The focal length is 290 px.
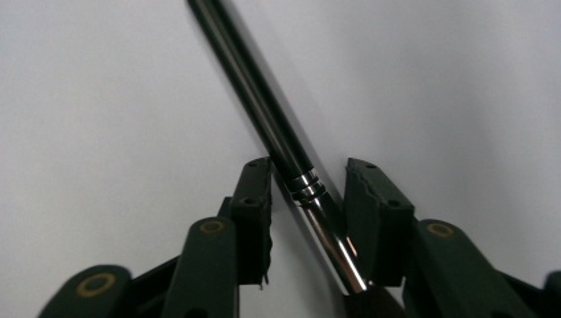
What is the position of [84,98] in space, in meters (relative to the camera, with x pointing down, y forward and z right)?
(-0.023, 0.107, -0.074)

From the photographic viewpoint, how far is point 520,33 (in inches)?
4.03

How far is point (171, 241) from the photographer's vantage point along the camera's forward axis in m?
0.111

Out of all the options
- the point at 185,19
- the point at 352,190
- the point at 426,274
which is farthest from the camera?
the point at 185,19

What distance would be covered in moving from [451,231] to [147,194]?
0.328ft

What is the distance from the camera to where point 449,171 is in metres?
0.106

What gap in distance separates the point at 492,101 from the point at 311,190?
7.7 cm

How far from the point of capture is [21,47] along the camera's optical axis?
0.106 m

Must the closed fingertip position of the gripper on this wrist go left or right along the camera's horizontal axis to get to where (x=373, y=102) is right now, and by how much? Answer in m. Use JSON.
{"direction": "right", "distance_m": 0.025}

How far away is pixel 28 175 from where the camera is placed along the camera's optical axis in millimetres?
110

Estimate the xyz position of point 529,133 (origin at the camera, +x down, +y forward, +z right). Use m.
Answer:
(-0.009, 0.105, 0.092)

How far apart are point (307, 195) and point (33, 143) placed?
0.348ft

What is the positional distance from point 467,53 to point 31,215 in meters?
0.176

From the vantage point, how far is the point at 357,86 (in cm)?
10.5

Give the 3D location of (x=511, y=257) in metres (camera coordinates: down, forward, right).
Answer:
(0.037, 0.108, 0.088)

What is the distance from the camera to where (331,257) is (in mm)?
90

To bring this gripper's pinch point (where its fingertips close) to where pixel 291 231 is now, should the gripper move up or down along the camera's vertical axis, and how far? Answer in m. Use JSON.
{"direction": "down", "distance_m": 0.020}

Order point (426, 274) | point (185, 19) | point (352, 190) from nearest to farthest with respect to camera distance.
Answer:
point (426, 274)
point (352, 190)
point (185, 19)

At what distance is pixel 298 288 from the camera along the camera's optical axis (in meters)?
0.111

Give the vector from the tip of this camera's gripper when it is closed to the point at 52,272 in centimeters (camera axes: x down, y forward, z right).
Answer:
(3.8, 0.0, -9.9)

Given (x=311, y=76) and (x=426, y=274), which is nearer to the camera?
(x=426, y=274)

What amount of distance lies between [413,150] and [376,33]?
4.5 centimetres

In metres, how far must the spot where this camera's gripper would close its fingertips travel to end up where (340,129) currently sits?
0.023

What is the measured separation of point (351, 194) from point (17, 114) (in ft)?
0.412

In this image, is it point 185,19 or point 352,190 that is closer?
point 352,190

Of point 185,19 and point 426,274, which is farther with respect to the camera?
point 185,19

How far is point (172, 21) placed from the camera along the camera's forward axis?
0.105 meters
